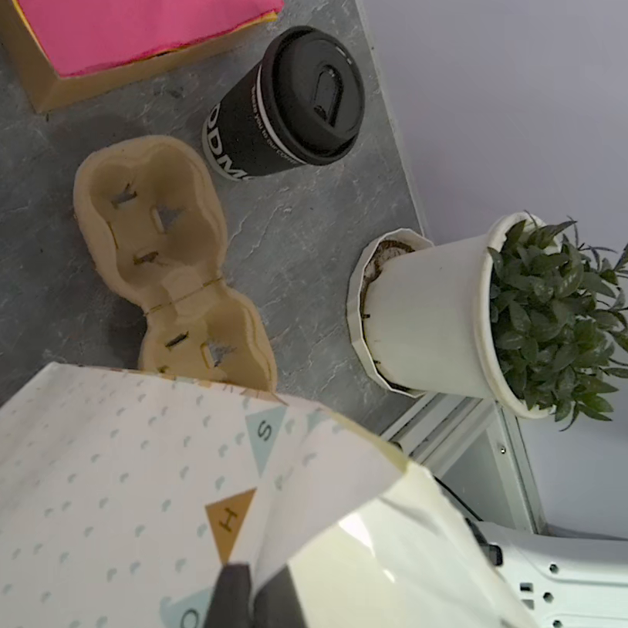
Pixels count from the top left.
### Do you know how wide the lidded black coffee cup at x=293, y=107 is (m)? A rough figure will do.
about 0.09 m

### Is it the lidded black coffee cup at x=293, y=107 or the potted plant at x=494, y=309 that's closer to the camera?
the lidded black coffee cup

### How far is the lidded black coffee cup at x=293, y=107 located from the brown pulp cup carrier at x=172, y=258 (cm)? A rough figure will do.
about 13 cm

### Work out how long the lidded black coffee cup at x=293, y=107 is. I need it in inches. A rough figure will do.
about 5 in

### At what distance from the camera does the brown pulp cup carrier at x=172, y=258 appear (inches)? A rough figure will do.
about 15 in

